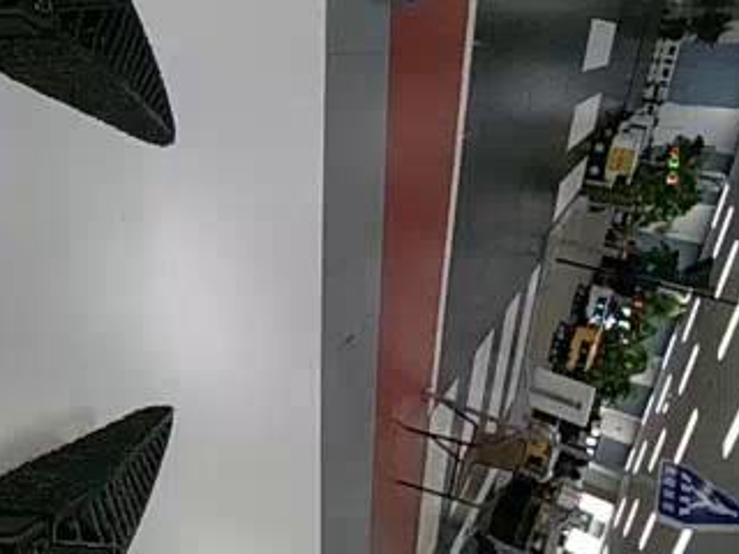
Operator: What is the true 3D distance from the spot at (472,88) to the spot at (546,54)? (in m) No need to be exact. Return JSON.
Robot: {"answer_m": 1.8}
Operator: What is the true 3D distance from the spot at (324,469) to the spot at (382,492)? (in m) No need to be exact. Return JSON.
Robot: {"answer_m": 1.1}
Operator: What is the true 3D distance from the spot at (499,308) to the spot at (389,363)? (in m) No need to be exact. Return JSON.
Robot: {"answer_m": 2.6}
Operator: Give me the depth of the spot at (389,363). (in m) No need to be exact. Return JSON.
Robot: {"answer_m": 3.0}
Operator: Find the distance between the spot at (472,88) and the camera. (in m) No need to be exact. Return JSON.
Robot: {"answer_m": 3.0}
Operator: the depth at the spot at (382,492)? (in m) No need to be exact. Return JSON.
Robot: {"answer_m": 3.5}
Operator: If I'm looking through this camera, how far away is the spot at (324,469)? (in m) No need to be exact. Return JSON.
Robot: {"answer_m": 2.6}
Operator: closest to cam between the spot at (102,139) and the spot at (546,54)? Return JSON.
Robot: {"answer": "spot at (102,139)"}
